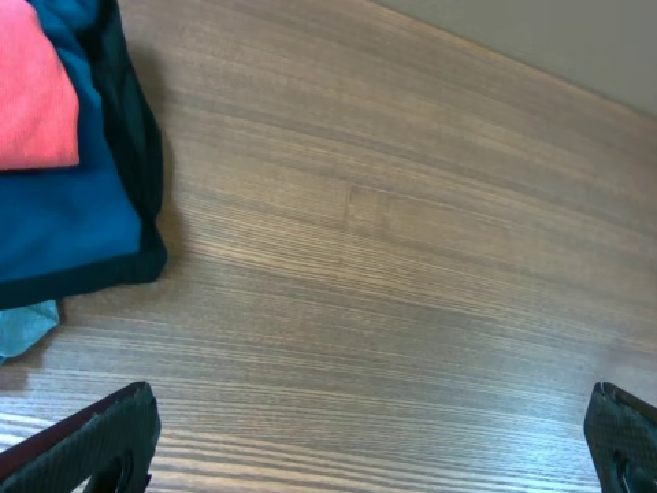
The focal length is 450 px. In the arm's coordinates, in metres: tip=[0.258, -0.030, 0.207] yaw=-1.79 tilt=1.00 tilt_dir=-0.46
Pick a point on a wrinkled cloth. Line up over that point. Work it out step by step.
Wrinkled cloth: pixel (133, 267)
Where the gripper would land: (250, 458)
Gap right in the picture ≈ -0.089 m
Gap up in the picture ≈ 0.100 m
Picture right, in the arm's axes = (cos(yaw), sin(yaw)) = (cos(-1.79), sin(-1.79)) = (-0.217, -0.976)
Picture up, in the arm's axes = (-sin(yaw), cos(yaw)) = (0.976, -0.217)
Move = gap right × picture right + gap up × picture up = -0.089 × (-0.217, -0.976) + 0.100 × (0.976, -0.217) = (0.117, 0.065) m
New position = tip + move = (0.258, -0.030) + (0.117, 0.065) = (0.375, 0.035) m
Distance to move = √(0.117² + 0.065²) = 0.134 m
Lined up to begin with (within 0.02 m)? 0.134 ≥ 0.02, so no
